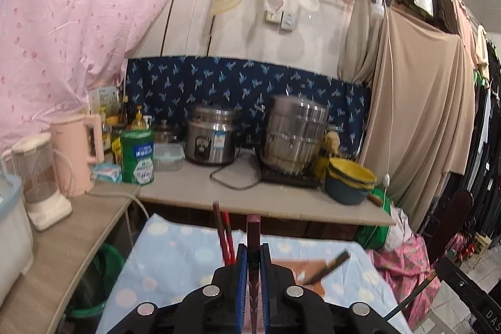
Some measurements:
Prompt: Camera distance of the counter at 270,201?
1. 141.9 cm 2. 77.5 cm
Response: 2

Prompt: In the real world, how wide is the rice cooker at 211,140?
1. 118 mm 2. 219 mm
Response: 2

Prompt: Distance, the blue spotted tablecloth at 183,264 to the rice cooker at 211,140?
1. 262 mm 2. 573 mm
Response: 2

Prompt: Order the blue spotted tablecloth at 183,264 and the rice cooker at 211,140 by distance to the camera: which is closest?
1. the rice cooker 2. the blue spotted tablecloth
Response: 2

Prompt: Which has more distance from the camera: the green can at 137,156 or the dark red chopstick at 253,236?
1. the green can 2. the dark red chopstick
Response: 1

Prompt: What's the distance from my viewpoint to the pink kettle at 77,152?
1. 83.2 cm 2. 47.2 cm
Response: 2

